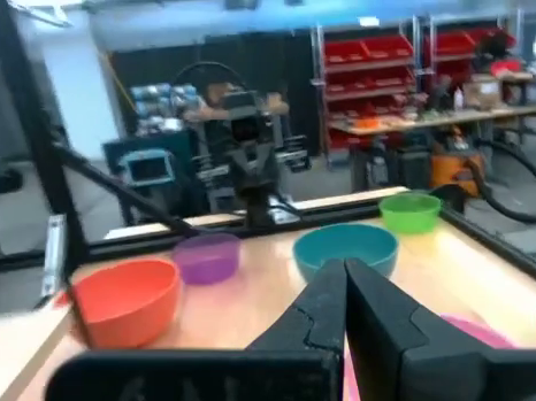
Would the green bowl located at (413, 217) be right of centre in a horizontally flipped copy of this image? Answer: no
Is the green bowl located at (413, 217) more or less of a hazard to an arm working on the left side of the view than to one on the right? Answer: less
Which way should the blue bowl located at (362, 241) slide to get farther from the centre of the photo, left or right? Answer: right
